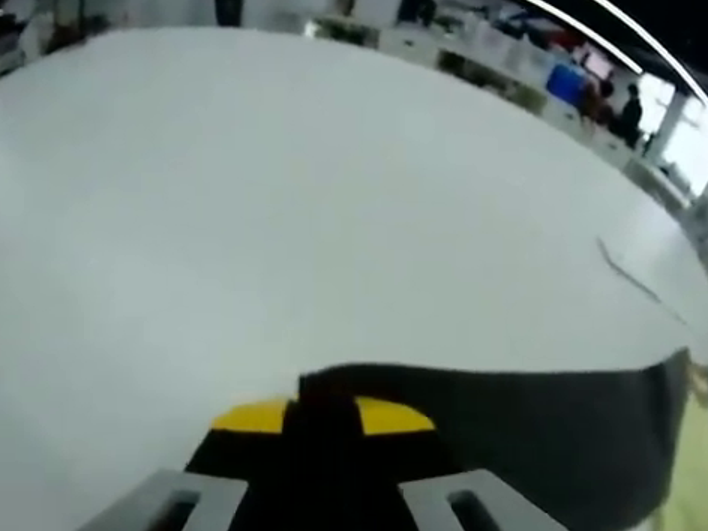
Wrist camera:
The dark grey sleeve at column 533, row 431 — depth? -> About 13.4cm from the camera.
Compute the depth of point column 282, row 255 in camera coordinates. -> I'd say 17.6cm.
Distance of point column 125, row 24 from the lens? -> That's 86.8cm.
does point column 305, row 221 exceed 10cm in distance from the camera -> Yep.
